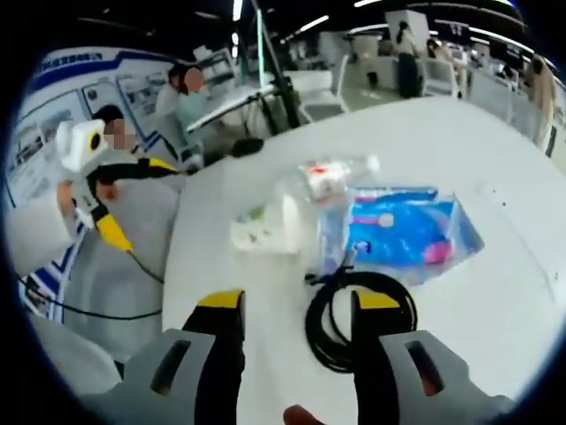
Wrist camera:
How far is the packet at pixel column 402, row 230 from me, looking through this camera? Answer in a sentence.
Relative to the camera, the packet at pixel column 402, row 230 sits at a depth of 18.9 cm.
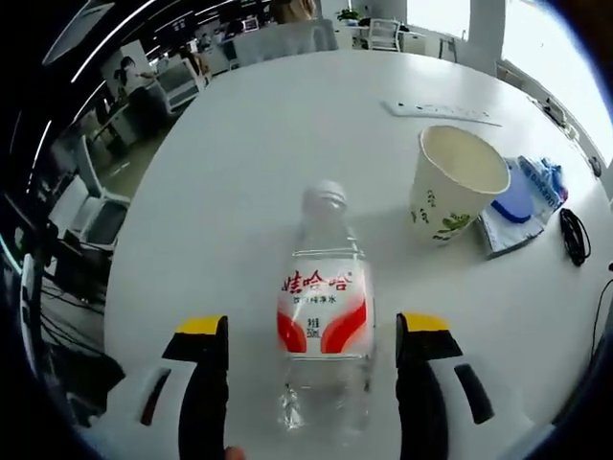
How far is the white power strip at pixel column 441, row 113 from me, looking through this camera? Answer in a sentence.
Relative to the camera, the white power strip at pixel column 441, row 113 sits at a depth of 25.6 cm.
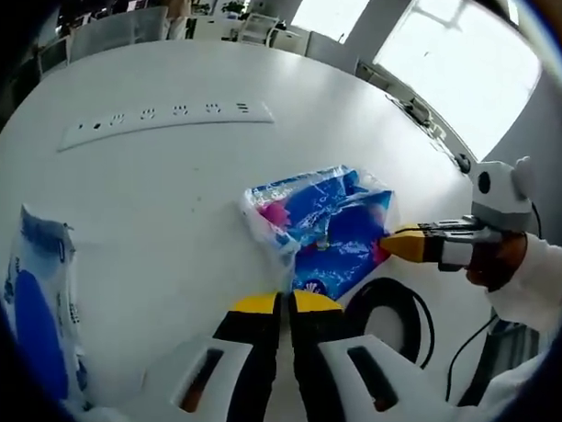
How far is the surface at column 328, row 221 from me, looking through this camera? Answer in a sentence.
Relative to the camera, the surface at column 328, row 221 sits at a depth of 15.2 cm.
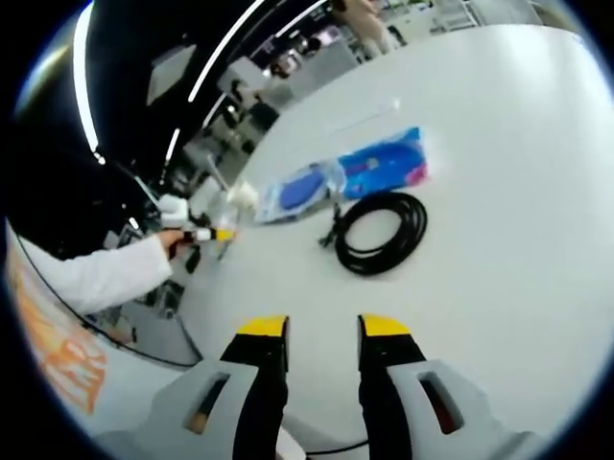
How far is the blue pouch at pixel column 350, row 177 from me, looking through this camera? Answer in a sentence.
Relative to the camera, the blue pouch at pixel column 350, row 177 sits at a depth of 29.5 cm.
